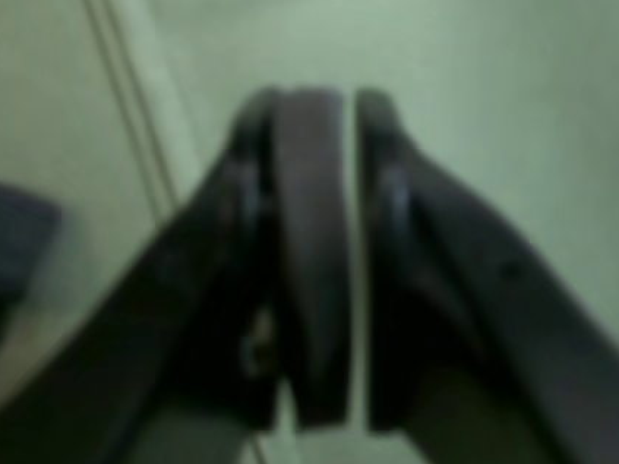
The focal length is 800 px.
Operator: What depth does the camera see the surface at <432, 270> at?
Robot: 8.6 centimetres
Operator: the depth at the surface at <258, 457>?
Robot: 20.2 centimetres
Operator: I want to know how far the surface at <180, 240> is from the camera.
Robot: 9.0 centimetres
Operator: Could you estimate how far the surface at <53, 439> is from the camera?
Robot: 6.4 centimetres
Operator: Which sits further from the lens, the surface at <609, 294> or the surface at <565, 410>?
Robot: the surface at <609, 294>
